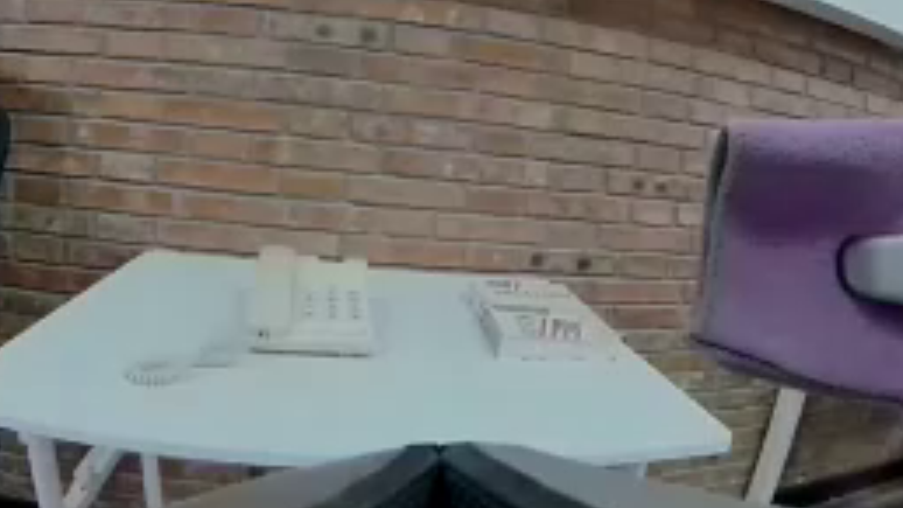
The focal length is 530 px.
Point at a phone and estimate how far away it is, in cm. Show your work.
Pixel: (309, 306)
Edges: (250, 299), (369, 299)
Span in pixels = 369 - 250 = 119 px
Actual span ≈ 15.7 cm
Distance from the camera = focal length * actual span / span in pixels = 530 * 15.7 / 119 = 69.9 cm
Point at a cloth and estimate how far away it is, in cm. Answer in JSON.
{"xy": [799, 190], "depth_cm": 18.9}
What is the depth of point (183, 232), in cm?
97.1
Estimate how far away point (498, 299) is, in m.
0.797
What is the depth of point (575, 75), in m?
1.058
